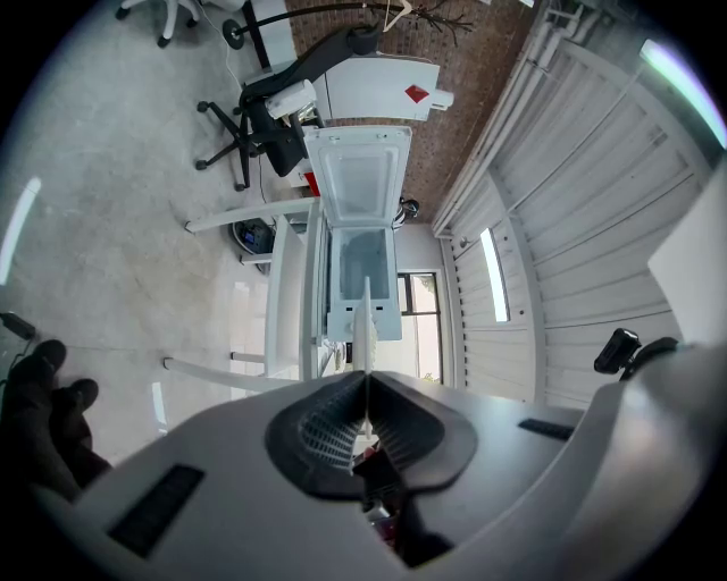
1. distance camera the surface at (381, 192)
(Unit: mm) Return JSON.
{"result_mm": 461}
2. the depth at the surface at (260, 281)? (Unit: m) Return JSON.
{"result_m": 1.436}
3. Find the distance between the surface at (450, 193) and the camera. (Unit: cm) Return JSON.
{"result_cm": 244.1}
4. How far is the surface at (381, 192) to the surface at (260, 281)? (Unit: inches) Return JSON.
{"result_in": 56.2}
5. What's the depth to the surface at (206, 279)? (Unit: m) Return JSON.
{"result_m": 0.862}
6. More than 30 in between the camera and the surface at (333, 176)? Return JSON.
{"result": false}
